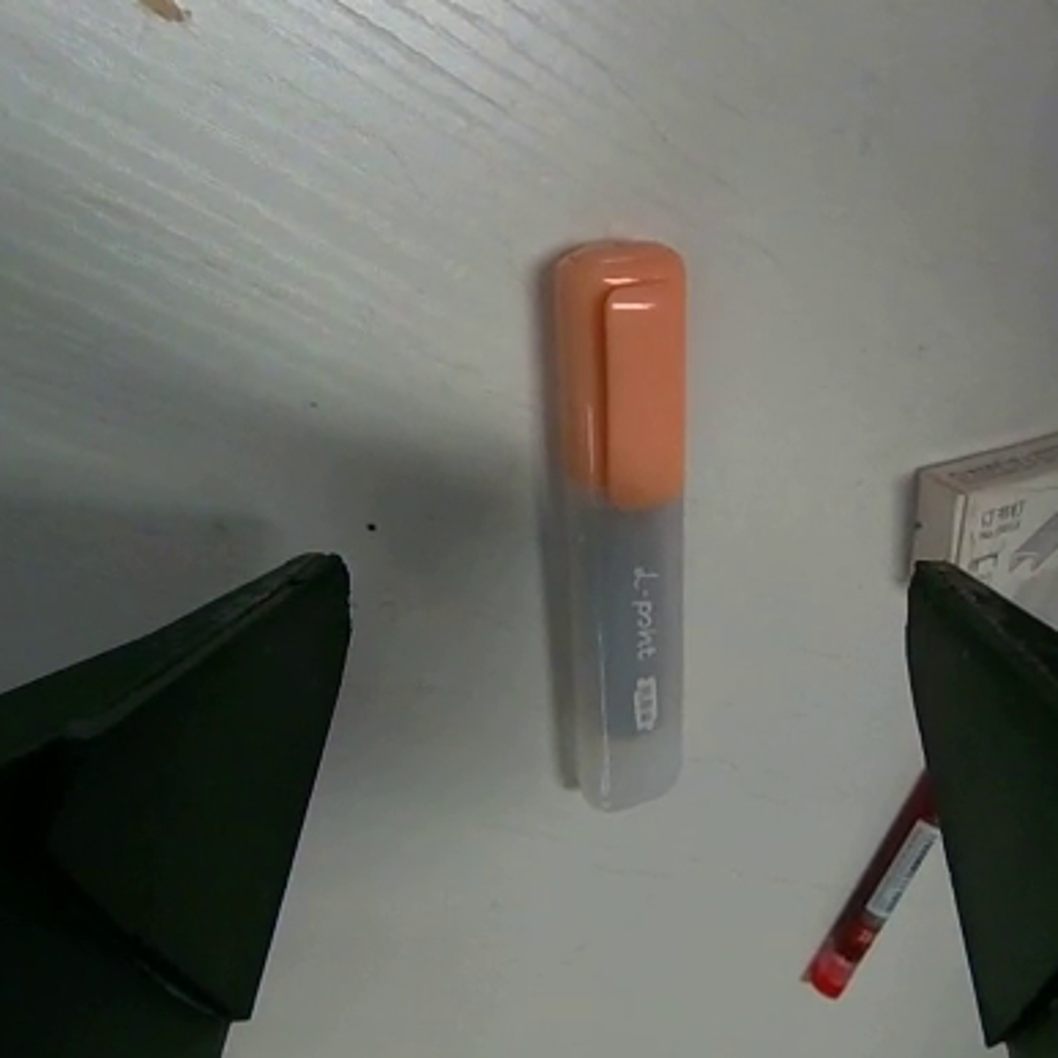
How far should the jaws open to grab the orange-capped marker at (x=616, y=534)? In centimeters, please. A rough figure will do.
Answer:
approx. 2 cm
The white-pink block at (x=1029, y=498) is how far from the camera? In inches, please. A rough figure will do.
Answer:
approx. 10 in
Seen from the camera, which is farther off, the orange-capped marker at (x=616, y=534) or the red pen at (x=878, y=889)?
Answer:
the red pen
